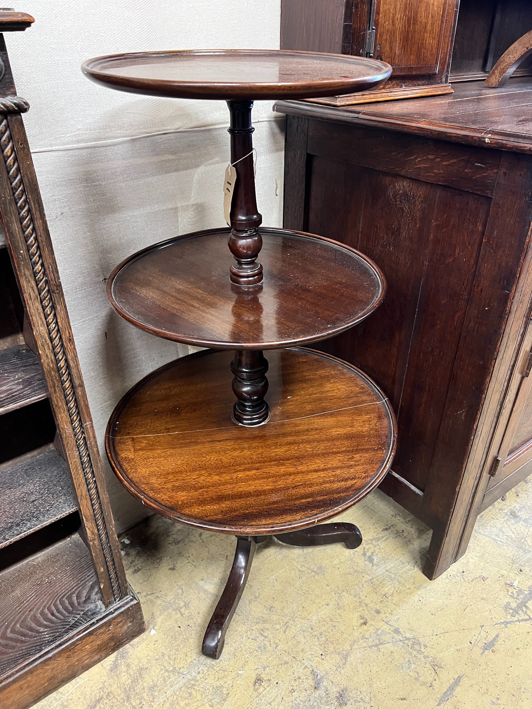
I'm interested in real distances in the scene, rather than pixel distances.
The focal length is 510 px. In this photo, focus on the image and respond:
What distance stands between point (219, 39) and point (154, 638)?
1.49m

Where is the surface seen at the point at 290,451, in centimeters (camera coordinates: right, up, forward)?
(5, -21, 113)

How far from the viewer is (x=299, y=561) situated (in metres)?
1.54

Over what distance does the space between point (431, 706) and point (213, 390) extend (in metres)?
0.91

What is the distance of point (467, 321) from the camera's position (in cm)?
113

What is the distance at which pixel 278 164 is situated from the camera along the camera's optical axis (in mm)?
1464

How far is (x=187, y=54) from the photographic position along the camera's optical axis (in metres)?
1.01

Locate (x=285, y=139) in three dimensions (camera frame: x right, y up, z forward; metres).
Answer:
(0.06, 0.60, 1.44)

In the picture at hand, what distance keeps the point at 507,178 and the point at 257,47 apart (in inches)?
28.4

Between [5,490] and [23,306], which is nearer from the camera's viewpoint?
[23,306]

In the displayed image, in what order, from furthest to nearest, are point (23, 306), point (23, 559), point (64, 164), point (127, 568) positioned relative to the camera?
point (127, 568)
point (23, 559)
point (64, 164)
point (23, 306)

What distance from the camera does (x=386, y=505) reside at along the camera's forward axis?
1.73m

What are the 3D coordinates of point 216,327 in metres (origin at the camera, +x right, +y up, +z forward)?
(-0.09, 0.05, 0.91)

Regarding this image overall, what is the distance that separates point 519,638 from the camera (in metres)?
1.34

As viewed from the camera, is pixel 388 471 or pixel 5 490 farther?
pixel 388 471

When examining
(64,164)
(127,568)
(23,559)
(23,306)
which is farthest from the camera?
(127,568)

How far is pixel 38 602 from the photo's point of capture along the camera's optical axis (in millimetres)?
1209

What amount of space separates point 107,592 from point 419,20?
1586 mm

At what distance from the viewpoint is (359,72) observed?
817 mm

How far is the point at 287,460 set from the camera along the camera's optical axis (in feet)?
3.60

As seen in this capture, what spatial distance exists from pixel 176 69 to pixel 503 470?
1.31m

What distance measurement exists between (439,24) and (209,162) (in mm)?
678
